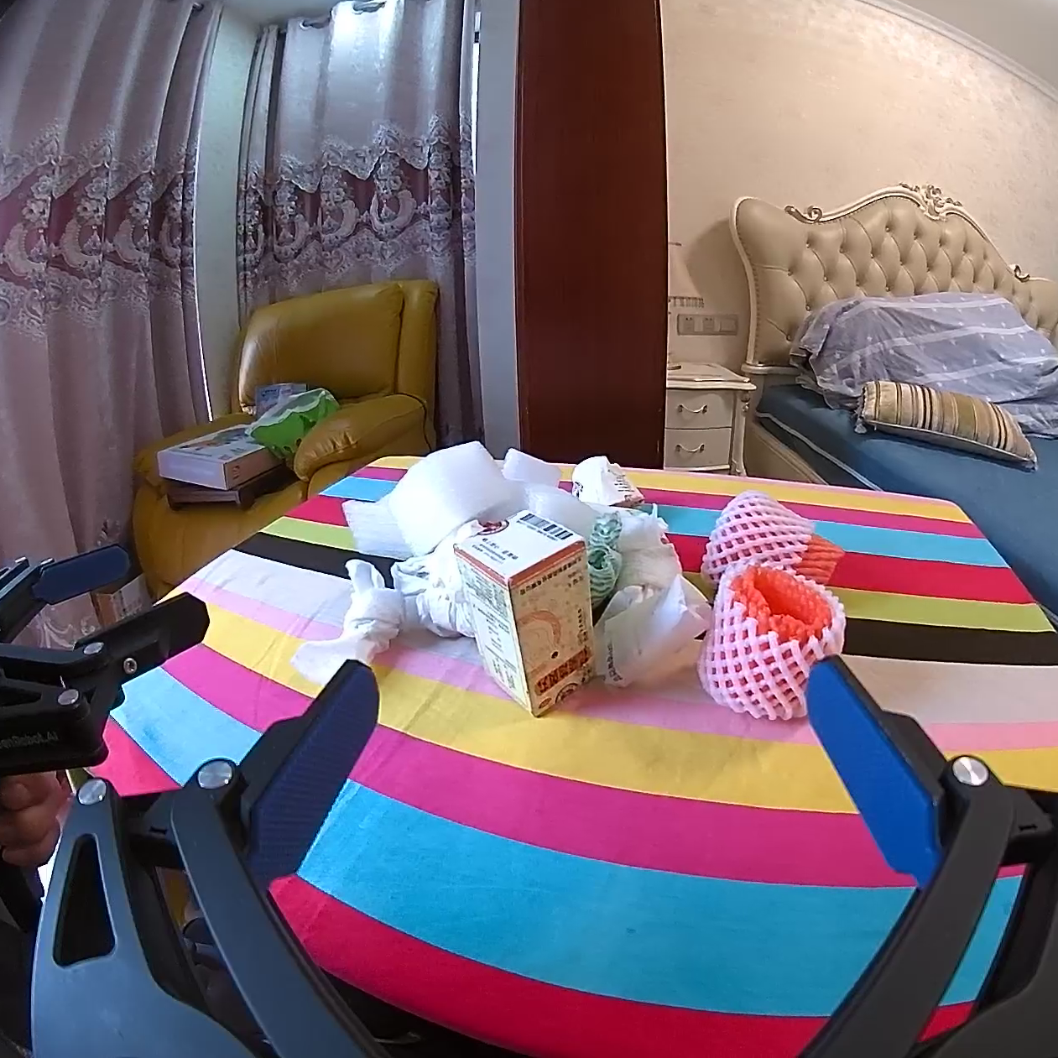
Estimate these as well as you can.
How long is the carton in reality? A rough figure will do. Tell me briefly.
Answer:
11 cm end to end.
